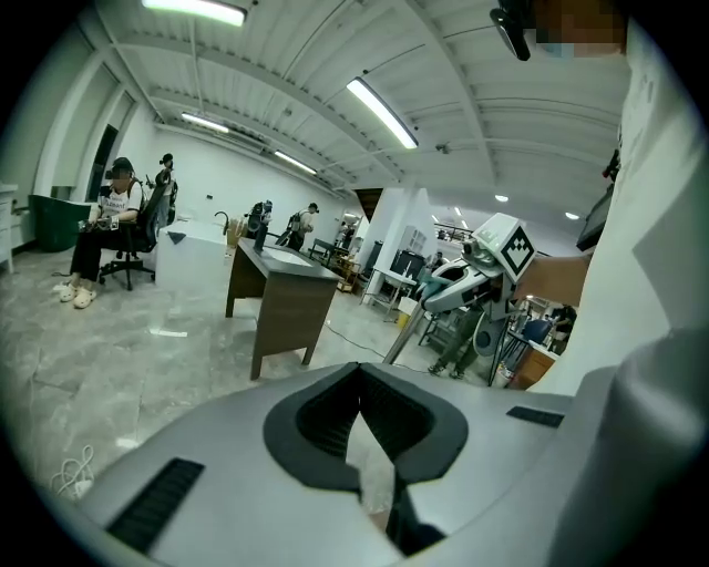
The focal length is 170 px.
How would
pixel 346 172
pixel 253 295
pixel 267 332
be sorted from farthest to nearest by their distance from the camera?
1. pixel 346 172
2. pixel 253 295
3. pixel 267 332

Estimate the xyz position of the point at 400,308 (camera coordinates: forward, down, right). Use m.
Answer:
(2.632, 0.404, 0.725)

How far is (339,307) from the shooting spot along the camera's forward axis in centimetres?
257.4

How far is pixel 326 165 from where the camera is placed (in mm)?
3499

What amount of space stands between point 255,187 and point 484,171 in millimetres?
4965

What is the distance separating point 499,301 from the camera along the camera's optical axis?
8.45 inches

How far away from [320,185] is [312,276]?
466.9 cm

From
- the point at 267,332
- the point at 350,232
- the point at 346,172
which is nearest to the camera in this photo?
the point at 267,332

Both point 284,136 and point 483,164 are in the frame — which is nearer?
point 483,164

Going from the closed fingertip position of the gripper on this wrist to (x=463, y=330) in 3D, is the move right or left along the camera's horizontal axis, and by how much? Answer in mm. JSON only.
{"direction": "right", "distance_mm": 1189}

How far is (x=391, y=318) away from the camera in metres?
2.880

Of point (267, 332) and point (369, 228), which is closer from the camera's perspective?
point (267, 332)

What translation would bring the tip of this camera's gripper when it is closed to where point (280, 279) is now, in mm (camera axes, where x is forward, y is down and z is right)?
(649, -71, -363)

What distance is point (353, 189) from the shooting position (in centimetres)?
448.8

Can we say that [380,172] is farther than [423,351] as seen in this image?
Yes

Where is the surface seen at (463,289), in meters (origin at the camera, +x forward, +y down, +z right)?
(0.216, 0.009, 0.155)

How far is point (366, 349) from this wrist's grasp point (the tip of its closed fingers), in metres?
1.731

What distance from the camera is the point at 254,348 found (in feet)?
2.619

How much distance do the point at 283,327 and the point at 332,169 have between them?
4.168 meters

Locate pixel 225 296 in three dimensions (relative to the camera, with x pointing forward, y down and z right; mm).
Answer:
(1553, 140, -1410)

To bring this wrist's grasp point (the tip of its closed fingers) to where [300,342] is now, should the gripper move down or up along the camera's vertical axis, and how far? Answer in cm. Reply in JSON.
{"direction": "down", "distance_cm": 33.8}

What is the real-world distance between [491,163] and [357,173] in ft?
10.188

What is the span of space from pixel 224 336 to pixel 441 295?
1462 mm

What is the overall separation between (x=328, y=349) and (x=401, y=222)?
8.831 ft

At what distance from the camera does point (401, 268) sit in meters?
3.212

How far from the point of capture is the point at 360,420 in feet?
2.894

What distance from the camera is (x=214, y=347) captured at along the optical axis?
925 mm
